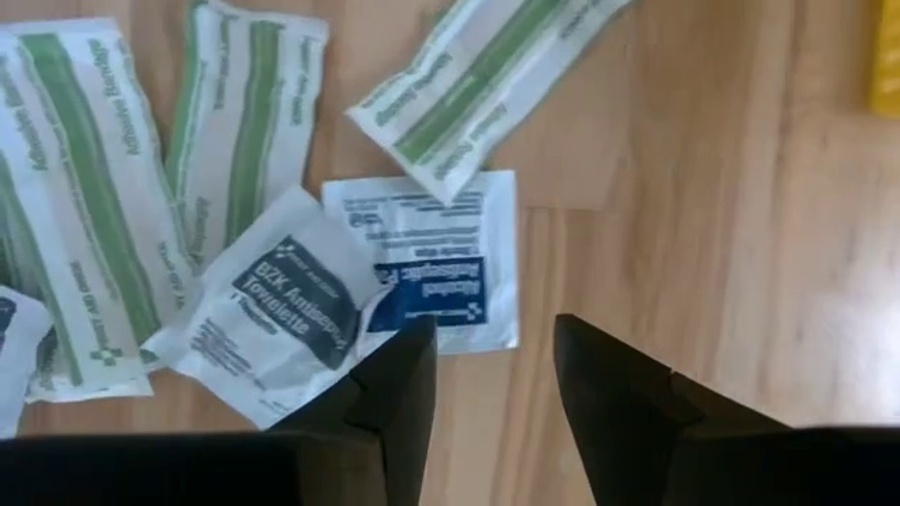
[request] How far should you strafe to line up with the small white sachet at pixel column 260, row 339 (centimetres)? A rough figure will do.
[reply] Left by 6cm.
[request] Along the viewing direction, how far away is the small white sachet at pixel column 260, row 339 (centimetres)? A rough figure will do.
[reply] 12cm.
